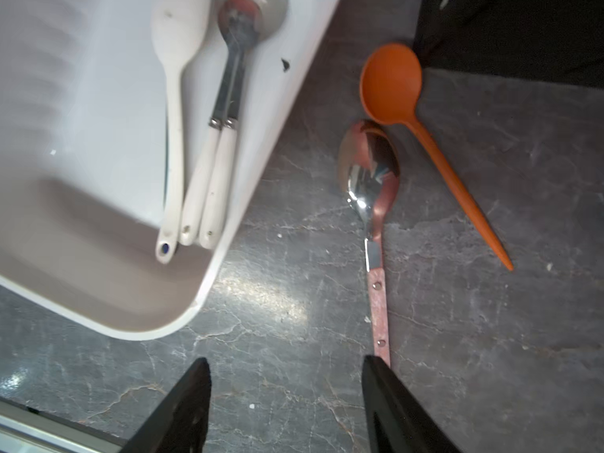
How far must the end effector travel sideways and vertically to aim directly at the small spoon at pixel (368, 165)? 56 millimeters to the right; 39 millimeters up
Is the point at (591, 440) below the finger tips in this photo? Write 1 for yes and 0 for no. 1
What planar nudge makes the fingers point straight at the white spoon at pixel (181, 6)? 64 millimeters to the left; 125 millimeters up
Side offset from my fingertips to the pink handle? 65 millimeters to the right
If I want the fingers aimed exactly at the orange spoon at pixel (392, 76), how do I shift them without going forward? 66 millimeters to the right; 90 millimeters up
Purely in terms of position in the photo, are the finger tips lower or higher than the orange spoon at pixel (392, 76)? lower
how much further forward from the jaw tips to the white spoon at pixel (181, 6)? around 132 millimeters
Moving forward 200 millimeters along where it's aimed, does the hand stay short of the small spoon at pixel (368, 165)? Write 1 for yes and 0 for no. 0
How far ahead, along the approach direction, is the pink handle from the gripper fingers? around 98 millimeters
